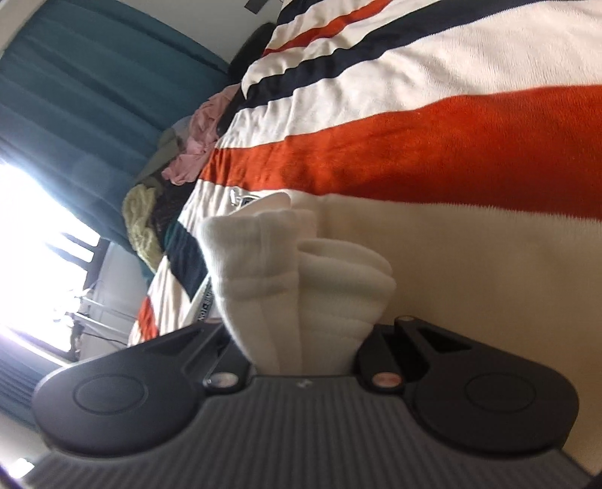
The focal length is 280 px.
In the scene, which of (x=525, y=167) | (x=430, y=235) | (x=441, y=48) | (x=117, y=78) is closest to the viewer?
(x=525, y=167)

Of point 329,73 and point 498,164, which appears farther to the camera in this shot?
point 329,73

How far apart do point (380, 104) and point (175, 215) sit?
1219mm

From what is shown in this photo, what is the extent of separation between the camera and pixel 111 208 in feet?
4.535

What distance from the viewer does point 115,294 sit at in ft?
4.925

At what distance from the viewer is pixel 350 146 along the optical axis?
241 millimetres

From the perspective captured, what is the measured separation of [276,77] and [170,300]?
1.637 ft

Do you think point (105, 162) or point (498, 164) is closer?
point (498, 164)

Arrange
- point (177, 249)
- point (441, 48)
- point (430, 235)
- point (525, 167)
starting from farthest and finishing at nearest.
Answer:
point (177, 249)
point (441, 48)
point (430, 235)
point (525, 167)

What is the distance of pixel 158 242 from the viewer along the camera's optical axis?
124.1 centimetres

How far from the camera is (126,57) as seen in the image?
1281 mm

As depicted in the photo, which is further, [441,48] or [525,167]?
[441,48]

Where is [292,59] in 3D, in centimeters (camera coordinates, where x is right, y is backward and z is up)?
(-3.0, -50.8, 38.1)

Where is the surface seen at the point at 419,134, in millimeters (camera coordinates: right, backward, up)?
(79, -177, 73)

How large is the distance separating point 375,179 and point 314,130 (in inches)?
5.88

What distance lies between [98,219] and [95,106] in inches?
28.73

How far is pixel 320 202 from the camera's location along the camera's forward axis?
0.239m

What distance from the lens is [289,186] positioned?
0.291 meters

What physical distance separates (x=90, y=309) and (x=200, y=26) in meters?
1.964

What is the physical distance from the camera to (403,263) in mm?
153

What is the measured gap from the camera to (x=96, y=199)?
132.4cm

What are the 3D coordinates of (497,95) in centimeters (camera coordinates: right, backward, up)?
(11.8, -12.7, 8.9)

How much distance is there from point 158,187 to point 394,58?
138.9 cm
